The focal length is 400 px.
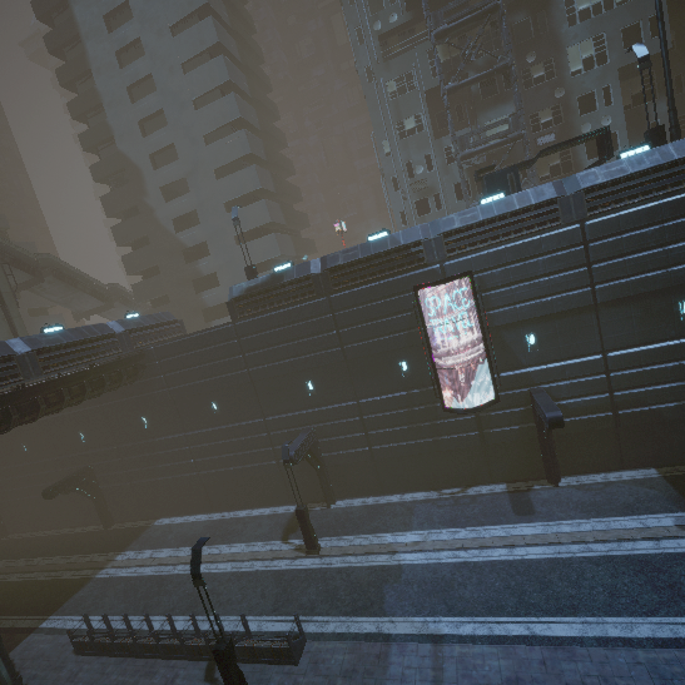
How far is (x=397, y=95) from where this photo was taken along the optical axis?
32.3m

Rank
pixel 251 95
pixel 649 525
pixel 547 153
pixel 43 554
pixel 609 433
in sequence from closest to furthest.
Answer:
pixel 649 525 < pixel 609 433 < pixel 547 153 < pixel 43 554 < pixel 251 95

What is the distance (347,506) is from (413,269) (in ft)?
45.3

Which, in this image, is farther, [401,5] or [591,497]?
[401,5]

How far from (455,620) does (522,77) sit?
34071 millimetres

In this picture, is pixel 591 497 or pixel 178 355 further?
pixel 178 355

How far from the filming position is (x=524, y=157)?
29746 millimetres

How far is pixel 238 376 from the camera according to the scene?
77.9 feet

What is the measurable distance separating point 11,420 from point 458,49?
35187 mm

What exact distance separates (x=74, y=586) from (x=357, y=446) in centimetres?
1832

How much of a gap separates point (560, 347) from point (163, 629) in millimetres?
21361

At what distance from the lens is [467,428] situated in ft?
69.5

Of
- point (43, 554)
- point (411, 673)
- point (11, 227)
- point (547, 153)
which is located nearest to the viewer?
point (411, 673)

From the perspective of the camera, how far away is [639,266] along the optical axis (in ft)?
59.8

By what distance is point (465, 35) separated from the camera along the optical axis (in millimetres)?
29389

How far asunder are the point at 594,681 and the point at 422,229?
18.1 meters

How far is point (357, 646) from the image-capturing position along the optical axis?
44.4 feet

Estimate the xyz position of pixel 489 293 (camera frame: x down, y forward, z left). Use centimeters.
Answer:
(-226, 1977, -694)

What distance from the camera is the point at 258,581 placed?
1820 cm

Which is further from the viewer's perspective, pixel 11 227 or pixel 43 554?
pixel 11 227

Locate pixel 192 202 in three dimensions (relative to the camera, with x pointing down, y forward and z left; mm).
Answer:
(-13056, 37653, 14202)

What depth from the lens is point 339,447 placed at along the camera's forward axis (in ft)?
75.7

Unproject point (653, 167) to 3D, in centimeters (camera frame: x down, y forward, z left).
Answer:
(-719, 1787, -1281)
